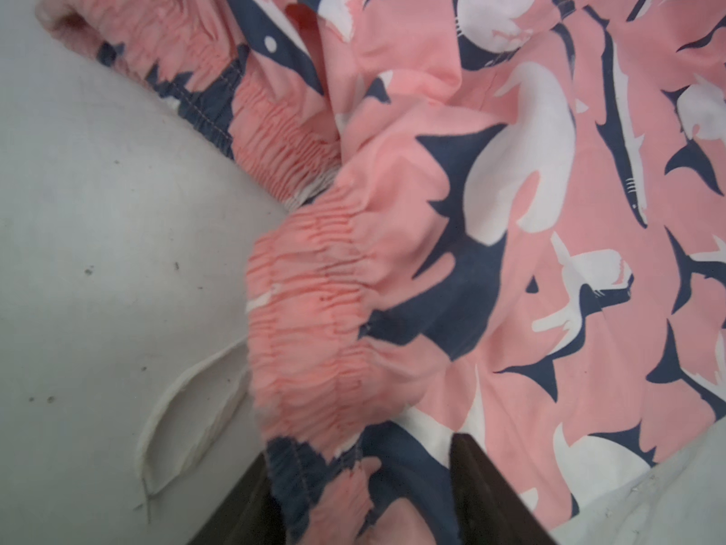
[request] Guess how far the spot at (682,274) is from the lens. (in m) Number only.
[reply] 0.217
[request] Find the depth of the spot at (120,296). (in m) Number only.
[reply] 0.095
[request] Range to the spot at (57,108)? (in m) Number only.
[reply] 0.093
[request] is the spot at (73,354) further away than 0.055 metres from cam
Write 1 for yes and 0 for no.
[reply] 1
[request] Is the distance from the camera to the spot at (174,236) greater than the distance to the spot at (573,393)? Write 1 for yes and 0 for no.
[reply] 0
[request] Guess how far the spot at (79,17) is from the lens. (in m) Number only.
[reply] 0.094
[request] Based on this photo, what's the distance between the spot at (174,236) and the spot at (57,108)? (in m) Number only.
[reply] 0.049
